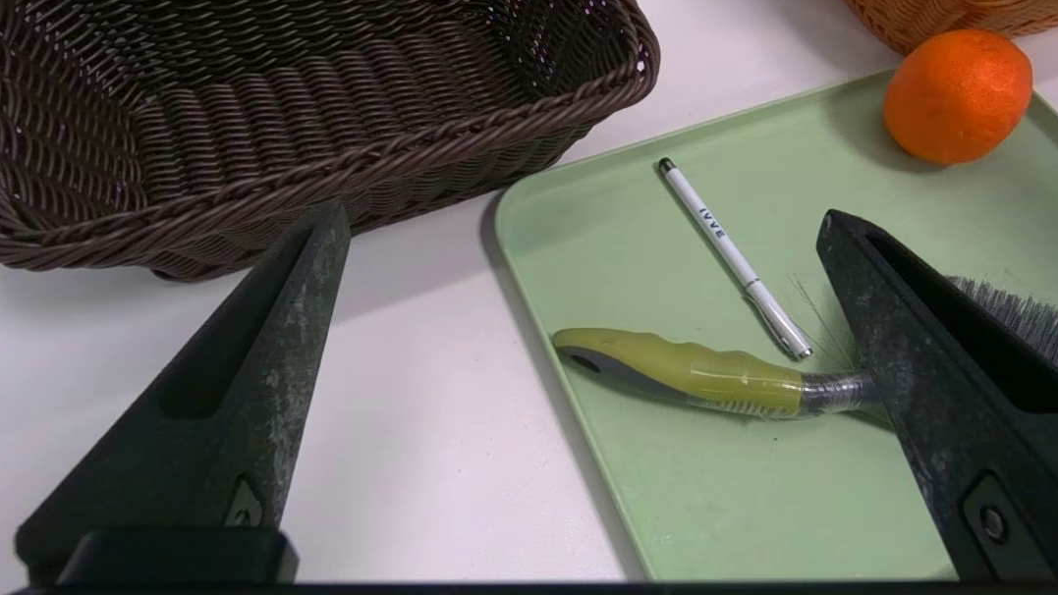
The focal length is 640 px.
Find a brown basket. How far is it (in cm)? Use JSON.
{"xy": [298, 65], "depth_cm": 40.1}
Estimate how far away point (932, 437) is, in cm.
8.8
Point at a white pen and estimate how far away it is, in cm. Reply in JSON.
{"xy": [733, 256], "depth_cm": 34.9}
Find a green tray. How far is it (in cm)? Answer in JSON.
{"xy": [692, 497], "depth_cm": 29.1}
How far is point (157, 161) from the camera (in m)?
0.356
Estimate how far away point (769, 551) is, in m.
0.281
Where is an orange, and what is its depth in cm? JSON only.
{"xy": [959, 93], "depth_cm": 34.9}
